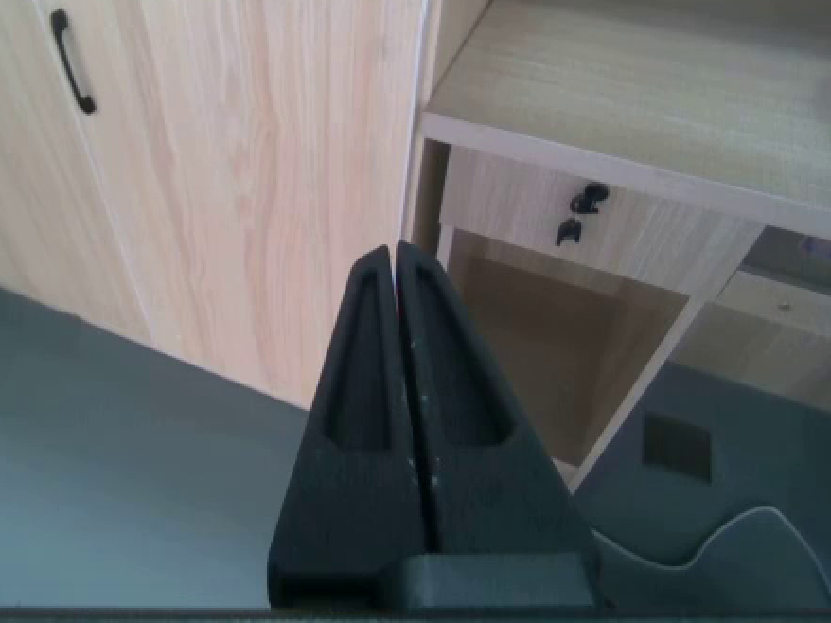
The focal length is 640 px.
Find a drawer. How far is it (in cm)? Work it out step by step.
Location: (674, 245)
Edge pixels: (446, 186), (739, 263)
Apparent size = sqrt((739 - 446)**2 + (263 - 186)**2) = 303 px
True size ~ 26.5 cm
Distance from the camera = focal length * true size / apparent size = 640 * 26.5 / 303 = 56.0 cm
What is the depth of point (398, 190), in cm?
63.5
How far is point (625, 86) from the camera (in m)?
0.59
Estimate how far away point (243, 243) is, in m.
0.79
